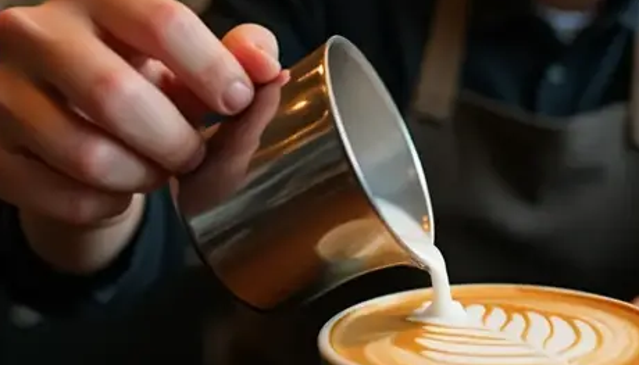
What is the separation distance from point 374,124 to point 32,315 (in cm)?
136

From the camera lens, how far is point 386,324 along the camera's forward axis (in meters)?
0.56

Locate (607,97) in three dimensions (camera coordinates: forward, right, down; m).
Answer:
(1.20, 0.38, -0.11)

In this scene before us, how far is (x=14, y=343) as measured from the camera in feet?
6.17

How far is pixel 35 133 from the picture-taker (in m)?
0.63

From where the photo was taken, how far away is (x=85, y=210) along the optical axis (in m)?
0.68

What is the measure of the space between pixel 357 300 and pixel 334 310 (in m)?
0.03

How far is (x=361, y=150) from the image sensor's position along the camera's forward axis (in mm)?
693

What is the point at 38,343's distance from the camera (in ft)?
6.38

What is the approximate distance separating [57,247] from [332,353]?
1.28 feet

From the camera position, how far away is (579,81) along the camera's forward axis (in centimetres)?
118

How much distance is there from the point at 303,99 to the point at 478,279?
0.60 metres

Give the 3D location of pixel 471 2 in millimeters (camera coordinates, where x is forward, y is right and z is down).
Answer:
(1151, 191, -228)

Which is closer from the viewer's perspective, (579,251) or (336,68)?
(336,68)

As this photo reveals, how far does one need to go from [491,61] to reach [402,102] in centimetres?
12

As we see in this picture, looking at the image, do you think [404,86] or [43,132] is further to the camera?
[404,86]

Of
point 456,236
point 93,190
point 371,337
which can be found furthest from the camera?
point 456,236

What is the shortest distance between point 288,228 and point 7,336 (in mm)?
1419

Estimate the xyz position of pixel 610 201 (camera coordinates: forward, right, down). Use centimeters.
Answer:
(114, 37, 3)

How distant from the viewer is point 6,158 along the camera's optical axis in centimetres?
68

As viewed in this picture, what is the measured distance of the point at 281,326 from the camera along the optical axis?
111 cm

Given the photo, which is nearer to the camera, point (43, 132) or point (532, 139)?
point (43, 132)

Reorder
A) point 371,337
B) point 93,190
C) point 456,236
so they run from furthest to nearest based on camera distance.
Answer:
point 456,236 → point 93,190 → point 371,337
